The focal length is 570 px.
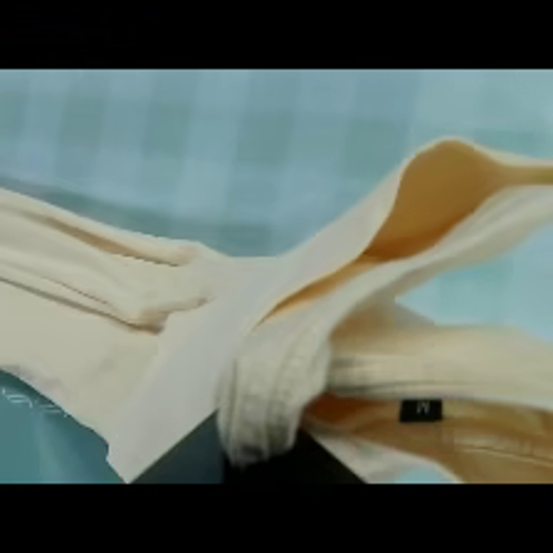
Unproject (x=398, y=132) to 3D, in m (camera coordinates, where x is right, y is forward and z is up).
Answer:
(0.104, 0.370, 0.115)

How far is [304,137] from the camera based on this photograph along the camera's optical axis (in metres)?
0.392

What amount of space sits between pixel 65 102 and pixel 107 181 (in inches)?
3.19

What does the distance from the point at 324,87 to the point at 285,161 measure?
0.182 feet

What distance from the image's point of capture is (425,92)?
0.366 meters

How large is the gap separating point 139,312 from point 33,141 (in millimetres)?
194

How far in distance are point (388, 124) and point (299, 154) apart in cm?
6.1

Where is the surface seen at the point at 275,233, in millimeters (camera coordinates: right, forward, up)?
(25, 399, 52)

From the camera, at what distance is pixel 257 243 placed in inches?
15.88

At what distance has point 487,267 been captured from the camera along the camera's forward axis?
0.352m

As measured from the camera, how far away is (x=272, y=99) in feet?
1.313

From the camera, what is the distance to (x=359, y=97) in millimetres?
379

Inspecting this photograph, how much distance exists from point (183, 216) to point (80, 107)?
13.5cm

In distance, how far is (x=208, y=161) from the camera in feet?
1.372

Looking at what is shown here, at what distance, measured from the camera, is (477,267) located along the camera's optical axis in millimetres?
354

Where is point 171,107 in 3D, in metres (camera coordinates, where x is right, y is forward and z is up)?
(-0.052, 0.431, 0.152)

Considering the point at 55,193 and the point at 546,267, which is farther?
the point at 55,193

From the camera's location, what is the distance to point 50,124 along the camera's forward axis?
0.473m

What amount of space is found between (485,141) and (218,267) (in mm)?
190
